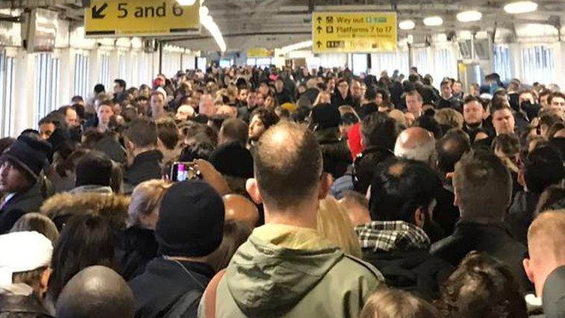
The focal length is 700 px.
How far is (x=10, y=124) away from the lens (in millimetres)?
13715

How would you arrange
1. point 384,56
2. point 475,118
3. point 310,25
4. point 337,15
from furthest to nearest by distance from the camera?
point 384,56
point 310,25
point 337,15
point 475,118

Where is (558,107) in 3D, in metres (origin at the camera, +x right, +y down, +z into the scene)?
(3.62, -0.67, 9.13)

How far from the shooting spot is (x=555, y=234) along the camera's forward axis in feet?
8.69

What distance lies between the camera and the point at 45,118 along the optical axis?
864cm

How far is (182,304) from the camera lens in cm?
259

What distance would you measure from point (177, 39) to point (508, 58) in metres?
12.0

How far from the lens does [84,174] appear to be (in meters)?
4.71

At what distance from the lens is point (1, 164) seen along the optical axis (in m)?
4.83

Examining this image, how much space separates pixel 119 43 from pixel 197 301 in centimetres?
1862

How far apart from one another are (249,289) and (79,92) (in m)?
16.9

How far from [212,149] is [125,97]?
23.6 feet

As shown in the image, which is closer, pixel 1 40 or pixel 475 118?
pixel 475 118

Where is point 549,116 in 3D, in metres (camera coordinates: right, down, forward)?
(2.78, -0.45, 7.25)

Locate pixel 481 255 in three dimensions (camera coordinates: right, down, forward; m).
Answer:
(0.61, 0.30, 2.13)

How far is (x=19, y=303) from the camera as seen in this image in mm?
2640

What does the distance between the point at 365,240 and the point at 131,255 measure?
1.32 metres

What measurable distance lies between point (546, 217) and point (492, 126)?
206 inches

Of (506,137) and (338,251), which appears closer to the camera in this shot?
(338,251)

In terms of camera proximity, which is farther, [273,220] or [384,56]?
[384,56]

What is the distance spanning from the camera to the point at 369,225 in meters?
2.92

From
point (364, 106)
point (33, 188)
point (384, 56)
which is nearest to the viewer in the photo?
point (33, 188)

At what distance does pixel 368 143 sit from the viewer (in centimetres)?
508
